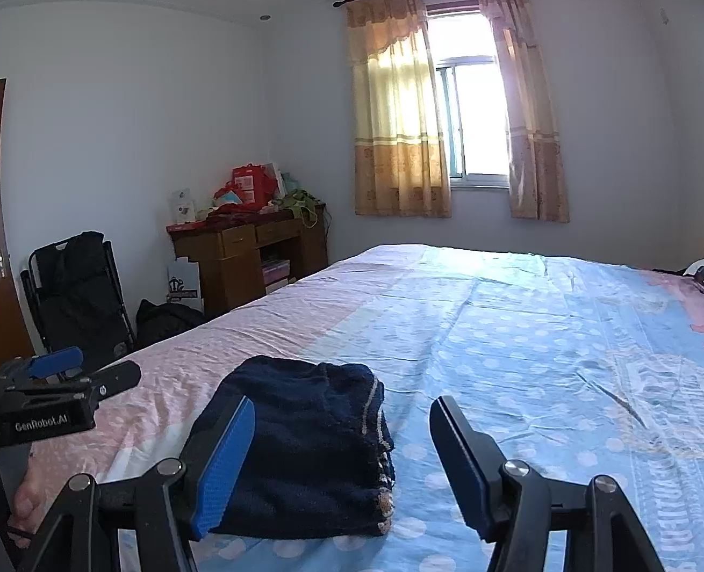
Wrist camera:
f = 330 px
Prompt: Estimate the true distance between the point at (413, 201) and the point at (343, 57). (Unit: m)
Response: ~1.408 meters

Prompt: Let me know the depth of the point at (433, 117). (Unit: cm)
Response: ~206.8 centimeters

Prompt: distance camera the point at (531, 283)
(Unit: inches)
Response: ~37.1 inches

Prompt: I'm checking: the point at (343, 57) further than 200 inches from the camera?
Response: no

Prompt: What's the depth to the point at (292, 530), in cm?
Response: ~24.3 centimeters

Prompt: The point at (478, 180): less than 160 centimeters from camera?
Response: no

